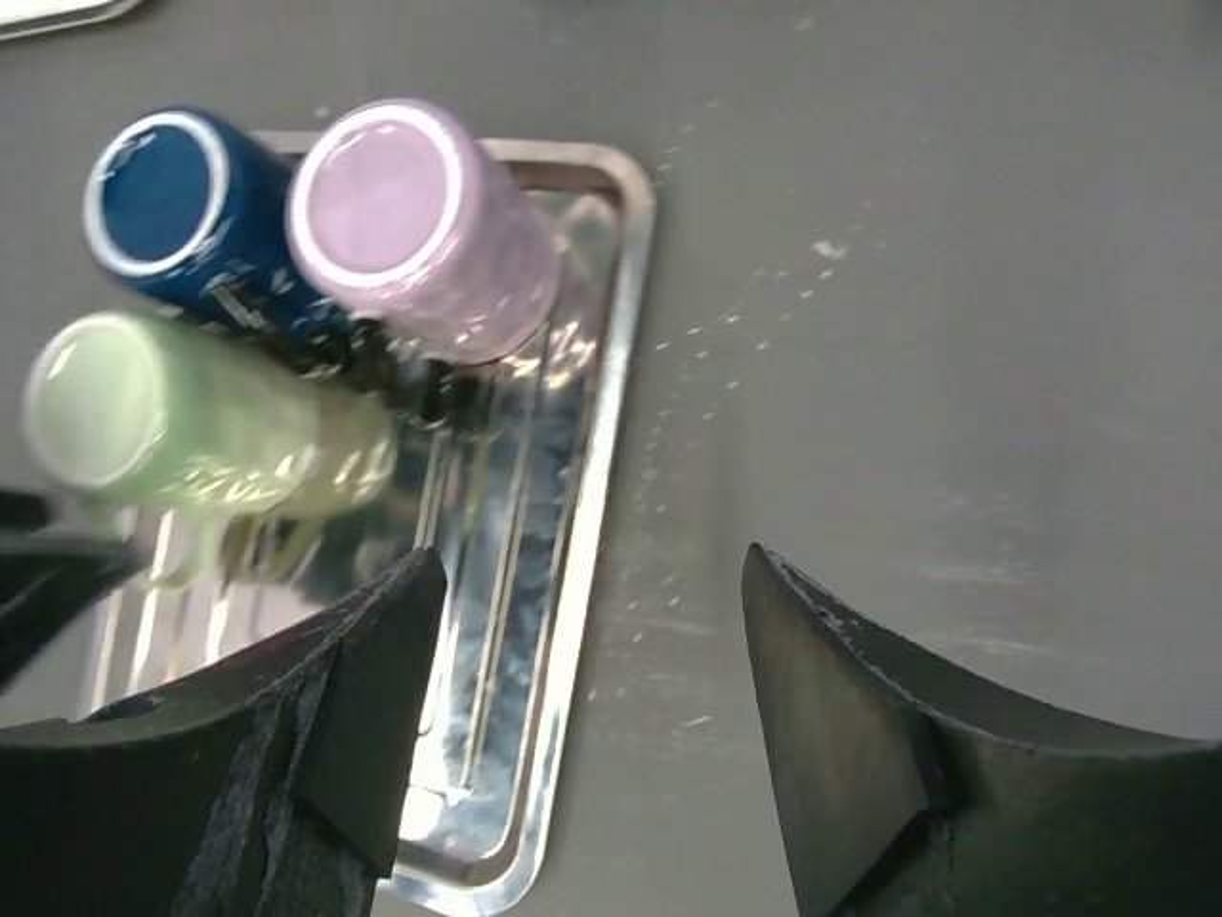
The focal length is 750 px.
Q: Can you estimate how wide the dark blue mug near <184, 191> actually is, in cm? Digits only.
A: 8.1
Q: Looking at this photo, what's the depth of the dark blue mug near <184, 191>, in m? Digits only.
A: 0.303
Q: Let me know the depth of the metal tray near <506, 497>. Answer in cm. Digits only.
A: 34.6
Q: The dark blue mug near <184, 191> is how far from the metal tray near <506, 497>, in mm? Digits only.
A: 185
